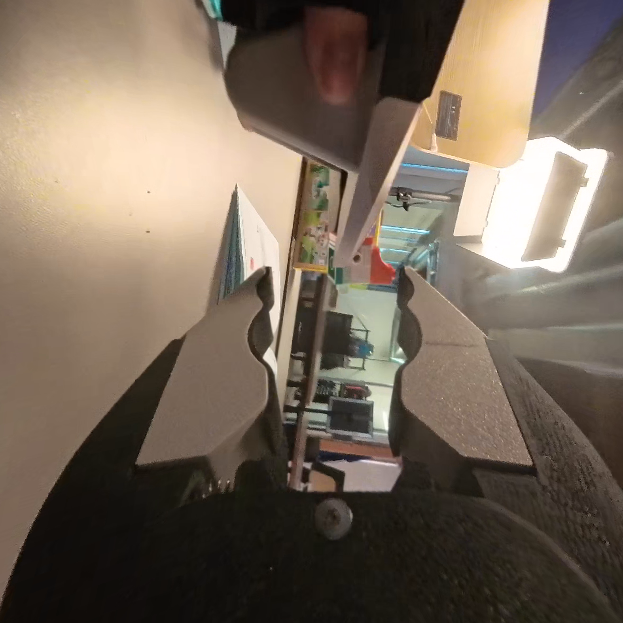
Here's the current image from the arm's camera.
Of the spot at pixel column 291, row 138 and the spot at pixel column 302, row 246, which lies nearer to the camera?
the spot at pixel column 291, row 138
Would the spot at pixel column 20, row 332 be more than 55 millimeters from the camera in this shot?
Yes.
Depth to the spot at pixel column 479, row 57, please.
468 millimeters from the camera.
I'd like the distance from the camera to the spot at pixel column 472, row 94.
Approximately 474 millimeters.
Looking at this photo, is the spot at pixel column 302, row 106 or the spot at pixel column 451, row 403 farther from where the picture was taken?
The spot at pixel column 302, row 106 is more distant.
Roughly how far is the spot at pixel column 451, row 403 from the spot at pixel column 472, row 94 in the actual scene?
Somewhere around 592 millimeters.
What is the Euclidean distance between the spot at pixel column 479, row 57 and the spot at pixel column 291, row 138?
~575 millimeters
